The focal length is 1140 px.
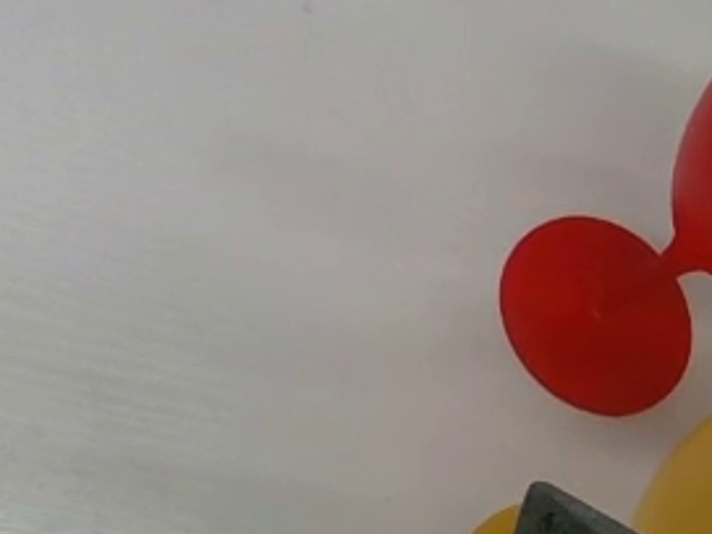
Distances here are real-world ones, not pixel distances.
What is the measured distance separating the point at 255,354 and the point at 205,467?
0.042m

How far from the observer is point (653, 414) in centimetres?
41.0

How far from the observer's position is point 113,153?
380 mm

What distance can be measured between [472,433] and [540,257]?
7.2cm

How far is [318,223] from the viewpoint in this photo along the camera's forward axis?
1.297 feet

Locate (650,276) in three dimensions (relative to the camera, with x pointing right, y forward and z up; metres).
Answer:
(0.097, 0.400, -0.004)

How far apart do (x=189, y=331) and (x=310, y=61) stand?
11.6 cm

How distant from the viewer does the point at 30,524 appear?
1.060ft

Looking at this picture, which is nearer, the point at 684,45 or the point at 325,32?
the point at 325,32

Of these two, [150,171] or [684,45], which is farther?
[684,45]

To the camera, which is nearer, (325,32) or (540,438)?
(540,438)

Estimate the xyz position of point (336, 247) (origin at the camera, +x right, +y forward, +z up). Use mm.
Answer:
(-8, 394, 6)

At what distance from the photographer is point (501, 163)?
1.412 feet

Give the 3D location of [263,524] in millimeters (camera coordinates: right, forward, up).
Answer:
(-29, 347, -80)

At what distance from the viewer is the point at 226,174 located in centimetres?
39.1

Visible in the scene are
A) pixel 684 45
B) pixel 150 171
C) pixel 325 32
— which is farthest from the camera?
pixel 684 45

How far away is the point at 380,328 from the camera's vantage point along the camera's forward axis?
387 mm

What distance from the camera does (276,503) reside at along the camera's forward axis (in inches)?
13.83

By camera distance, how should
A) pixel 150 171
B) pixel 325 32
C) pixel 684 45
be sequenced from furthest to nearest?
pixel 684 45
pixel 325 32
pixel 150 171

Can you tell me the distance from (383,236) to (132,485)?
4.96 inches

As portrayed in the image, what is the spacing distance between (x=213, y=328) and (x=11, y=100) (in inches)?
4.04

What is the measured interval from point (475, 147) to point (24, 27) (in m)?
0.167

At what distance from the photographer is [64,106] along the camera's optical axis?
381 millimetres
